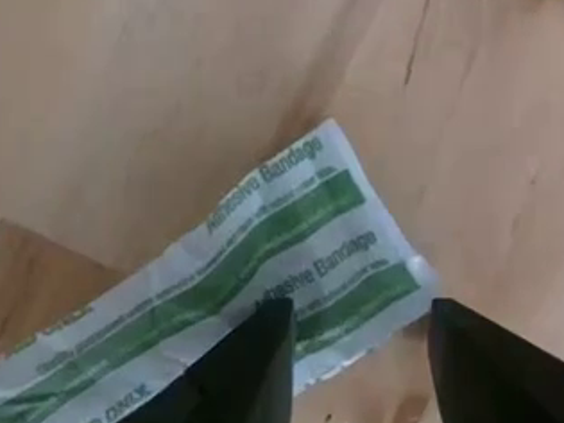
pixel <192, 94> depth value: 10.0 cm
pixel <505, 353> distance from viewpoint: 7.8 cm
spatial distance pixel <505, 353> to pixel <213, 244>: 5.1 cm
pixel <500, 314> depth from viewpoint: 10.6 cm
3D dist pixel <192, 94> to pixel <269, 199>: 2.2 cm
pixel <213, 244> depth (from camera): 10.2 cm
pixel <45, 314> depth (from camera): 10.4 cm
